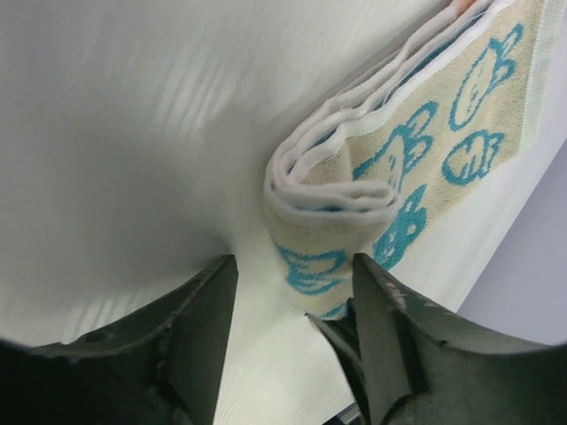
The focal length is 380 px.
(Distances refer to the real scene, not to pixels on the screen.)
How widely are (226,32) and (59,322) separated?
0.093 m

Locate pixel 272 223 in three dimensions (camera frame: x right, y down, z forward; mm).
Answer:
(-4, 4, 143)

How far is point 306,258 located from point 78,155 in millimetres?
88

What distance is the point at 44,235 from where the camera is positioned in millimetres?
95

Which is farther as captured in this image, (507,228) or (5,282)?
(507,228)

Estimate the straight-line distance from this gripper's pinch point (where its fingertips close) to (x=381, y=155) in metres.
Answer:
0.062

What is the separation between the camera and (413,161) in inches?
7.45

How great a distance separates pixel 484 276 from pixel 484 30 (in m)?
0.656

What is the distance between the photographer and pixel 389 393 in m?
0.084

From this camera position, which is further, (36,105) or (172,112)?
(172,112)

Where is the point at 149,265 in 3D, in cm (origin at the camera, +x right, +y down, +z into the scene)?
(-4.2, 1.7, 12.2)

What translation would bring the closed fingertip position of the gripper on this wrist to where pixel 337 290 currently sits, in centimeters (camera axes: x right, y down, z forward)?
(2.2, 1.8, 2.9)

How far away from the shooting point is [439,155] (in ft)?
0.683

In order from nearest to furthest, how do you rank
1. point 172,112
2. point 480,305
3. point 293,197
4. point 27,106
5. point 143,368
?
point 143,368 → point 27,106 → point 172,112 → point 293,197 → point 480,305

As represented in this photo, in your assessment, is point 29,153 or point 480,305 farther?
point 480,305

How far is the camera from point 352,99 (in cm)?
14.6

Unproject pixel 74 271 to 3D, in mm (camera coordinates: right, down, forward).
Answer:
(-56, 16, 105)

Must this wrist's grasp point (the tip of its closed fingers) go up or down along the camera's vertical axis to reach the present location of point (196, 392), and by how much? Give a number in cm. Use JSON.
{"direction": "down", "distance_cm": 2.3}

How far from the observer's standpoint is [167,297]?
100mm

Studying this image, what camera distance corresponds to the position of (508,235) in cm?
69.9

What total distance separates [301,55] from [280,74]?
1.0 cm

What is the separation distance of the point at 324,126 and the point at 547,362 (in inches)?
4.42

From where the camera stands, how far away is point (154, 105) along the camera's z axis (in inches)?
3.85

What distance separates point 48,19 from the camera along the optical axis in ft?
0.245

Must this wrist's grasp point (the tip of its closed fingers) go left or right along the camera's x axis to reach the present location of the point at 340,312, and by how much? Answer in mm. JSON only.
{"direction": "right", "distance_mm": 26}

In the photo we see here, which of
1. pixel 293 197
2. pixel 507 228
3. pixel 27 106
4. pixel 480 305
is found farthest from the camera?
pixel 480 305

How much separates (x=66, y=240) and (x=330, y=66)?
0.100m
